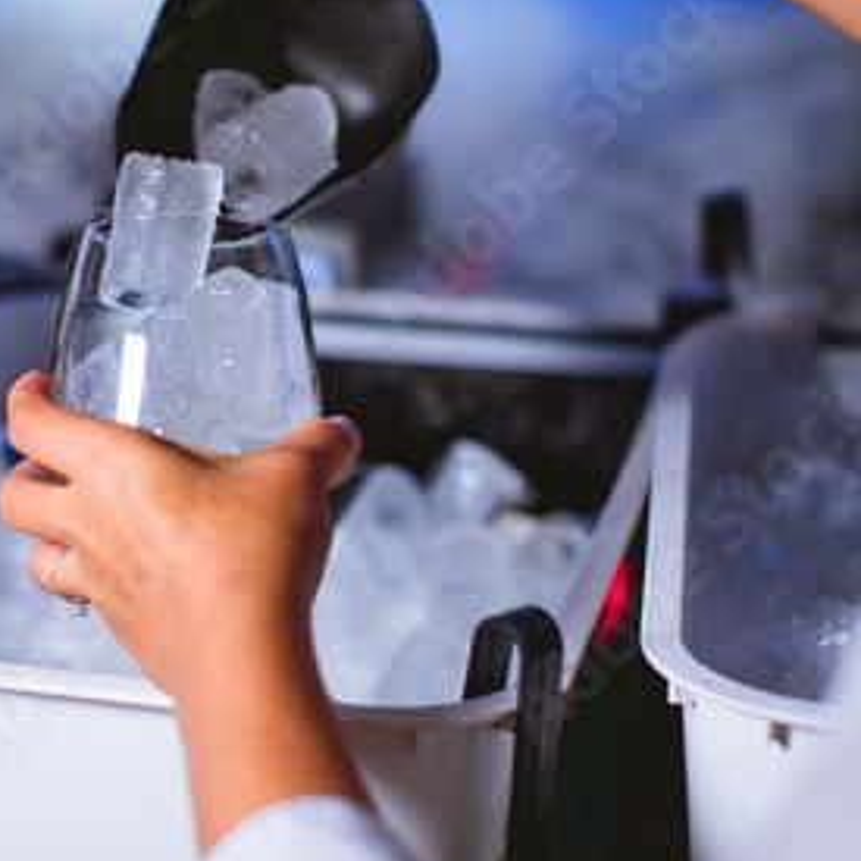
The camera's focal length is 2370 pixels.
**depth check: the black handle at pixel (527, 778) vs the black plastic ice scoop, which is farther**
The black plastic ice scoop.

